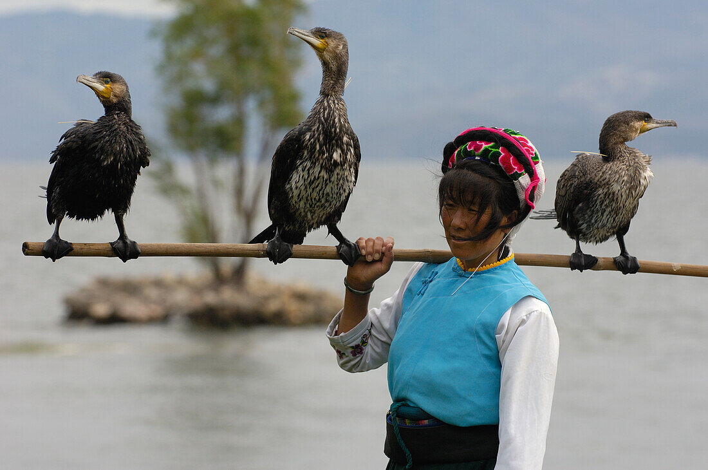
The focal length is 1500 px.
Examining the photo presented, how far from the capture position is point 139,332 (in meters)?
31.0

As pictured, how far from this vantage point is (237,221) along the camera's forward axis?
3106 cm

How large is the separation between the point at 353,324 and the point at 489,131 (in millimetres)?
1158

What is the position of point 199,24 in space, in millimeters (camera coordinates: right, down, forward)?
(-2953, -4009, 28531)

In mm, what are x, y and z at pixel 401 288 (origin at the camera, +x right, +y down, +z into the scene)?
(169, 187, 5270)

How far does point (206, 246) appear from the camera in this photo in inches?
216

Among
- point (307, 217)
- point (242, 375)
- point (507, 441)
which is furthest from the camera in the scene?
point (242, 375)

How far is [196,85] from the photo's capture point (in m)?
28.9

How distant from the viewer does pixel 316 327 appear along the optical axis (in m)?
31.8

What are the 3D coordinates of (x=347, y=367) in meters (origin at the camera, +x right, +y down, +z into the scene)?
(-0.02, 0.48, 5.45)

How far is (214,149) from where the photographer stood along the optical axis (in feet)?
98.5

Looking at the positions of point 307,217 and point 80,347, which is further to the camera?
point 80,347

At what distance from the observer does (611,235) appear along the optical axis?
6.92 m

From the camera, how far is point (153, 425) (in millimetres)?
22141

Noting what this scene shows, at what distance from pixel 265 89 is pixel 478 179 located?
998 inches

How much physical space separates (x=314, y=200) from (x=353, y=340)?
3.31ft

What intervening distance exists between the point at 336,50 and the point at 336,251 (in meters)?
0.80

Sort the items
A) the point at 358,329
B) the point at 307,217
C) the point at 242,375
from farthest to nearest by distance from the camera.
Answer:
the point at 242,375
the point at 307,217
the point at 358,329

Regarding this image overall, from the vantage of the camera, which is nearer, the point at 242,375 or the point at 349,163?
the point at 349,163

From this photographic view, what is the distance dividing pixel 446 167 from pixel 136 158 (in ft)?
4.86

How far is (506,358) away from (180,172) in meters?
30.0

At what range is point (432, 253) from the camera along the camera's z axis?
17.7 feet
